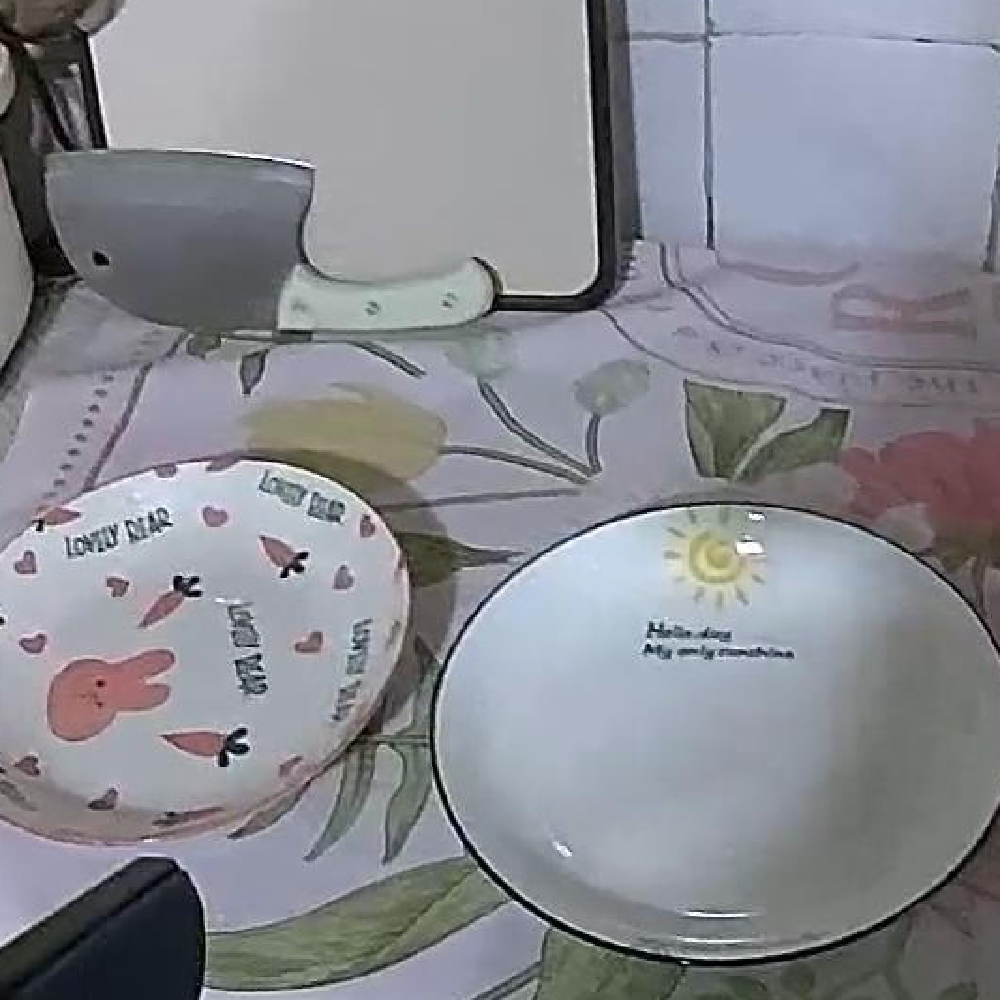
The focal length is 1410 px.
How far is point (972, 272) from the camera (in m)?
0.73
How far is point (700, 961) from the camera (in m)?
0.42
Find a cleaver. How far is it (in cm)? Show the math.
Location: (184, 237)
Endpoints: (271, 160), (271, 331)
Size in the image = 331 − 160 = 171 px
Real size ≈ 9.0 cm
Distance from the camera = focal length × real size ÷ size in the image = 1410 × 9.0 ÷ 171 = 74.2 cm
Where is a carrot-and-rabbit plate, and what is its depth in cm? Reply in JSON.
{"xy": [184, 635], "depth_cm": 55.8}
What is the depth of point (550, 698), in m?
0.53
